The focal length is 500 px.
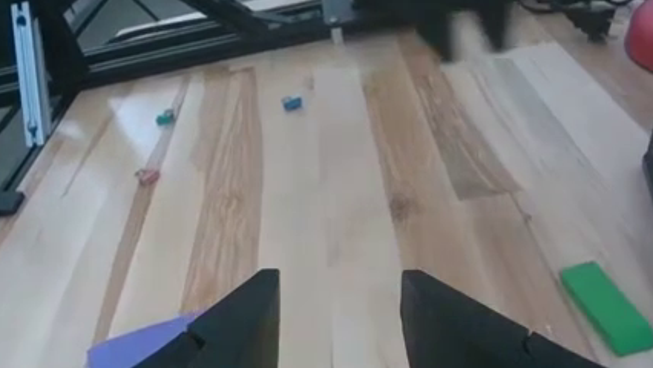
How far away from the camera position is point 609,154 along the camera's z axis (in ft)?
1.092

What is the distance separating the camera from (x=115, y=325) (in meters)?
0.290

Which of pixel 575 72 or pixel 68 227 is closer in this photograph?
pixel 68 227

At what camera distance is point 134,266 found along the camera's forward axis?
1.076 ft

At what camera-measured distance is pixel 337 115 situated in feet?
1.401

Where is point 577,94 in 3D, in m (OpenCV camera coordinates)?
(0.189, -0.067, 0.390)

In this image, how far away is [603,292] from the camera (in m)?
0.249

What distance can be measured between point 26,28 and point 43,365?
38.0 centimetres

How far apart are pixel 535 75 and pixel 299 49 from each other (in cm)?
24.2

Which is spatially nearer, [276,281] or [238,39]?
[276,281]

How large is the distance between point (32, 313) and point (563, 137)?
375mm

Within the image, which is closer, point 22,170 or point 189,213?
point 189,213

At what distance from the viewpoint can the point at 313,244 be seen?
0.315 meters

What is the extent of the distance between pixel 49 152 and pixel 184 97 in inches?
5.61

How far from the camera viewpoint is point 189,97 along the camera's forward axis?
50.8cm

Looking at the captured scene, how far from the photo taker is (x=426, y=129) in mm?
390

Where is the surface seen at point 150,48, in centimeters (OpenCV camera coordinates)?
(-21.1, -16.2, 59.0)

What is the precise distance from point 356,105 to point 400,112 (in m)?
0.042

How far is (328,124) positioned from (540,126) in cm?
16.0

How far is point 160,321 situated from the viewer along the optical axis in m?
0.288

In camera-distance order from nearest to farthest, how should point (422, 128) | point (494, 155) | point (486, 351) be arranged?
point (486, 351)
point (494, 155)
point (422, 128)

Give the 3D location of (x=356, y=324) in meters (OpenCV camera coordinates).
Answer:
(0.015, 0.075, 0.264)

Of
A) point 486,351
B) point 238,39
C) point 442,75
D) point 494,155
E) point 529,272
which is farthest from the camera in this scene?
point 238,39
